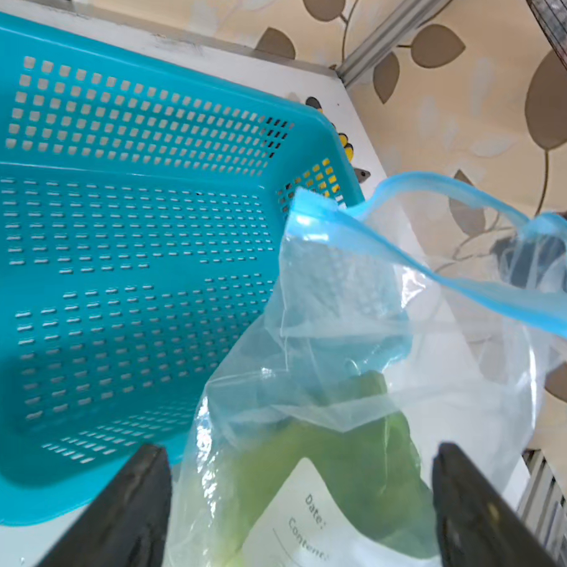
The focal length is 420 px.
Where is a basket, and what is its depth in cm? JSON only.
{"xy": [110, 174], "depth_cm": 37.5}
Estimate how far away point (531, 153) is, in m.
0.665
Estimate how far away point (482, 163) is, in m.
0.715
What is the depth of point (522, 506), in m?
0.594
